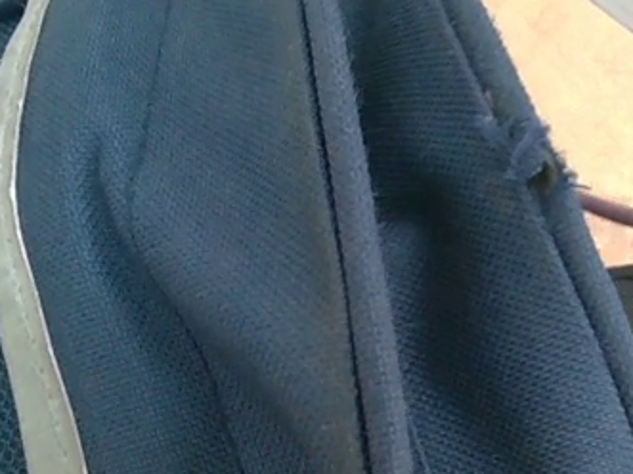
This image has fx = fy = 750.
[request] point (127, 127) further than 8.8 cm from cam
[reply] Yes
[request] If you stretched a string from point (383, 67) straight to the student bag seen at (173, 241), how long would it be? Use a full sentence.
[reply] A string stretched from point (383, 67) to the student bag seen at (173, 241) would measure 4.1 cm.
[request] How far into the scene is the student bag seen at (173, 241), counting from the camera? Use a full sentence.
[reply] From the look of it, the student bag seen at (173, 241) is 11.2 cm from the camera.
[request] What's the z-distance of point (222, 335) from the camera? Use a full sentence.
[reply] The z-distance from the camera to point (222, 335) is 10.4 cm.
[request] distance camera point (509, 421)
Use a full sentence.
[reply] Seen from the camera, point (509, 421) lies at a depth of 9.2 cm.
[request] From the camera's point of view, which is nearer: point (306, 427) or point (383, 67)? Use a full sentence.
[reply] Of point (306, 427) and point (383, 67), the one in front from the camera's view is point (306, 427).
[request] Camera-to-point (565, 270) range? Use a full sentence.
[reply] The range from the camera to point (565, 270) is 9.3 cm.
